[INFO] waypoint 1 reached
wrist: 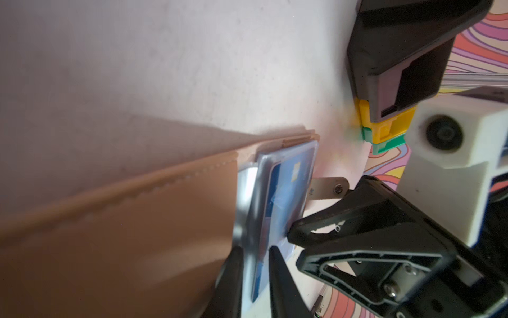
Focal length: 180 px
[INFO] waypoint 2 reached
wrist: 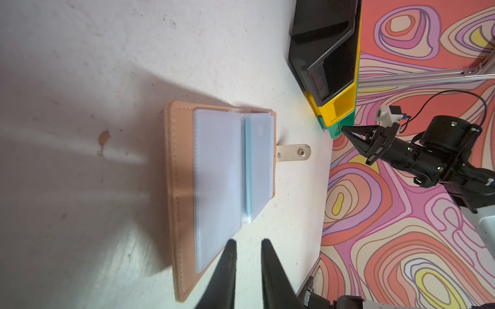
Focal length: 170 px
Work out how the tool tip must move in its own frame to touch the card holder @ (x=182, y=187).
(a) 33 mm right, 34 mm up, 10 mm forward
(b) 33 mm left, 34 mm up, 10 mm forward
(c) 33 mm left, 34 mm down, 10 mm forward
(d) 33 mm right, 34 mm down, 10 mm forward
b
